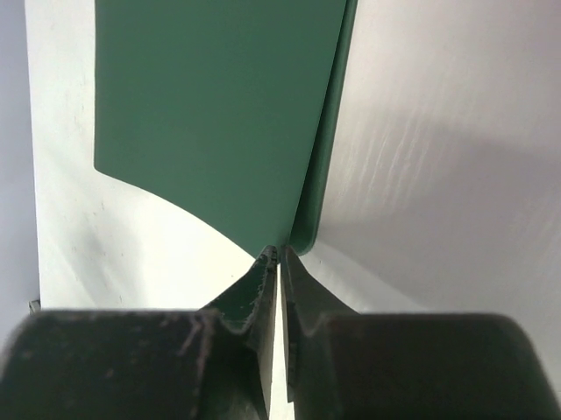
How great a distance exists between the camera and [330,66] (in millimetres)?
134

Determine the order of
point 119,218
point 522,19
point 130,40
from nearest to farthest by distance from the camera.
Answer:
point 522,19 → point 130,40 → point 119,218

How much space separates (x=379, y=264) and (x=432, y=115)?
5.8 centimetres

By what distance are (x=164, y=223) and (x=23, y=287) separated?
1.832 ft

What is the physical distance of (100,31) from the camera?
264mm

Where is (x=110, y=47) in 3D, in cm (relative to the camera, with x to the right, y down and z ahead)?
(-13.1, -12.5, 25.7)

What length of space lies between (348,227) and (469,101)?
0.203 ft

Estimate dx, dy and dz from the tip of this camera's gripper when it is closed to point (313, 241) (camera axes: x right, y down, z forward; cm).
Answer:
(1.6, -0.4, 0.4)

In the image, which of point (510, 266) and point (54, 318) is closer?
point (54, 318)

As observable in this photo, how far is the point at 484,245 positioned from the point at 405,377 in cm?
9.3

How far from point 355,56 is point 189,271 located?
168 mm

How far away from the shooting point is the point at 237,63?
0.552ft

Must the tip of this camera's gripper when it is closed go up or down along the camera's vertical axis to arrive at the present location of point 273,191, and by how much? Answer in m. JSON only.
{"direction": "up", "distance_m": 0.028}

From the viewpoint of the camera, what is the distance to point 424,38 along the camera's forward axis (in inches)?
4.34

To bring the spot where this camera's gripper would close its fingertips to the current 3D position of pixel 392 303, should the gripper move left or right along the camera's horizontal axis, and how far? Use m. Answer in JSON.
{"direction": "right", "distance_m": 0.044}

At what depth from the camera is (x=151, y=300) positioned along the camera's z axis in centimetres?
27.8

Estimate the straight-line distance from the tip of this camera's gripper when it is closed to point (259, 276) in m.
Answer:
0.04

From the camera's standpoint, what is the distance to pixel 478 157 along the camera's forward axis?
10.5 cm

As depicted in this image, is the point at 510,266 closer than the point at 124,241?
Yes

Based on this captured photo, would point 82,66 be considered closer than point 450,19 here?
No

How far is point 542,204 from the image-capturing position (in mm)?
96

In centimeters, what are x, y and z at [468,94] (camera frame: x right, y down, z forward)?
(5.7, -3.6, 10.4)

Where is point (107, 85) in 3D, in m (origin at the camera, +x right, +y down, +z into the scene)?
(-0.139, -0.102, 0.270)

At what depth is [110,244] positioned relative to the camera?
32.3 centimetres

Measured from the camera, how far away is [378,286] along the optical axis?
0.14 meters

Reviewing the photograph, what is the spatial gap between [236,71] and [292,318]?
5.30 inches

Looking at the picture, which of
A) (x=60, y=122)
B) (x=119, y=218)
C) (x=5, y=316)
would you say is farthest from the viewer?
(x=5, y=316)
